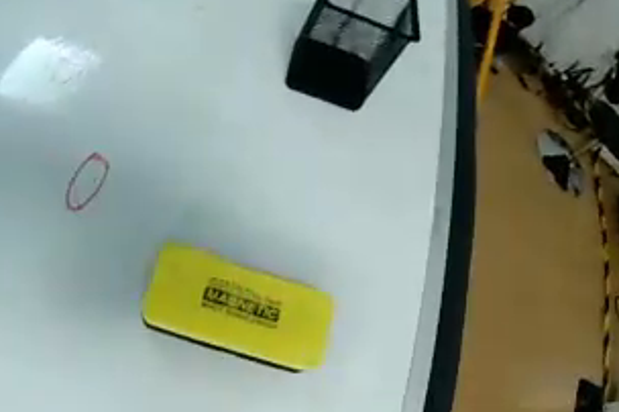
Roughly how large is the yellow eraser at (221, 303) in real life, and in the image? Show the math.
Real span ≈ 10.8 cm
Opposite edges: (151, 280), (326, 338)
Span in the image = √((326 - 151)² + (338 - 280)²) = 184 px
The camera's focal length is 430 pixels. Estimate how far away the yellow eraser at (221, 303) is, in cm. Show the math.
Distance from the camera = focal length · real span / span in the image = 430 · 10.8 / 184 = 25.2 cm
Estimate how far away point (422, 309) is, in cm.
31.7
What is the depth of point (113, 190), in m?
0.262
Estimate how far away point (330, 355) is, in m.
0.280
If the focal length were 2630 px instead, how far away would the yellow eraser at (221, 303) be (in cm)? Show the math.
Distance from the camera = focal length · real span / span in the image = 2630 · 10.8 / 184 = 154.4 cm
